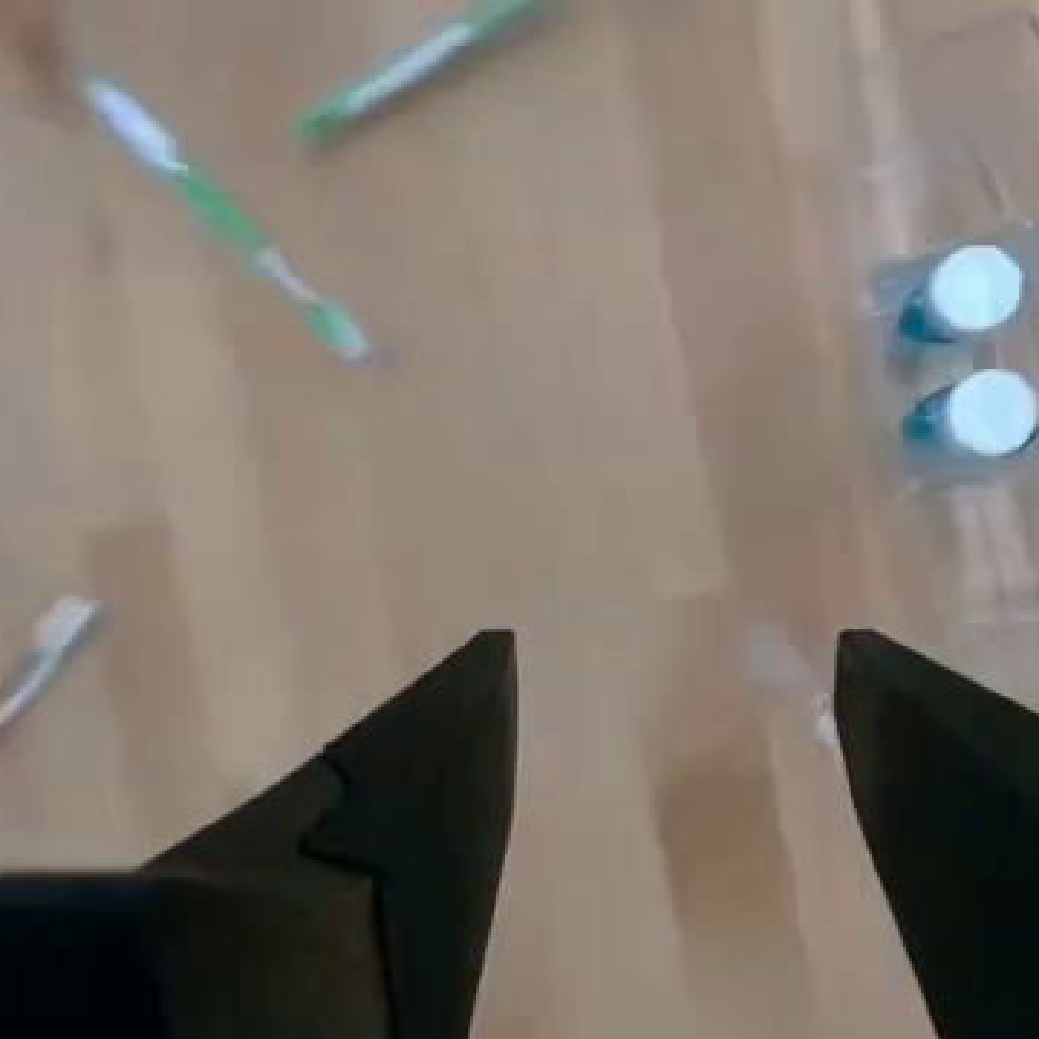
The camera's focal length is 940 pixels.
[request] Which is nearer in depth, the toothbrush seen at (x=131, y=125) or the white cap seen at (x=979, y=278)?
[reply] The white cap
[request] From this photo, how wide is the white cap seen at (x=979, y=278)?
[reply] 0.023 m
